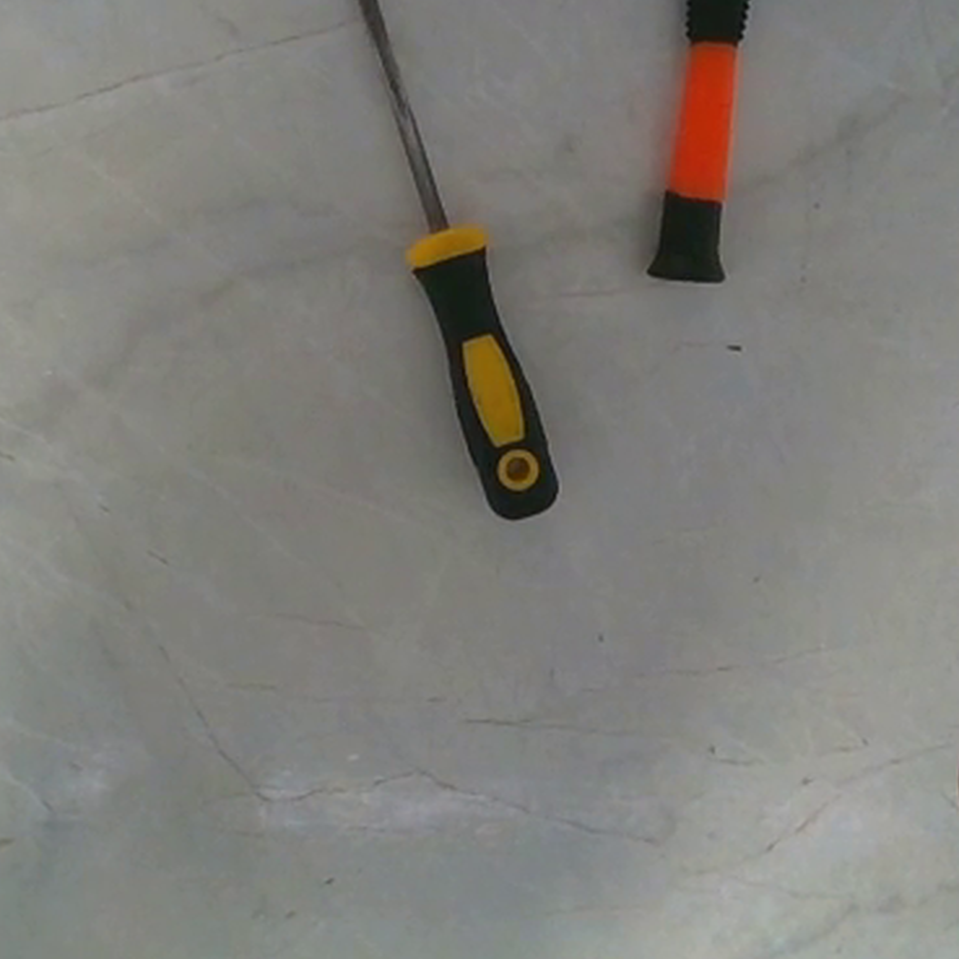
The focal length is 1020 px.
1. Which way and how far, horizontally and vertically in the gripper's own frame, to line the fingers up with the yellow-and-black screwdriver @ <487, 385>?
right: 0.008 metres, down: 0.022 metres
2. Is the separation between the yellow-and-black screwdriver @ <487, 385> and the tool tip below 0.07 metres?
no
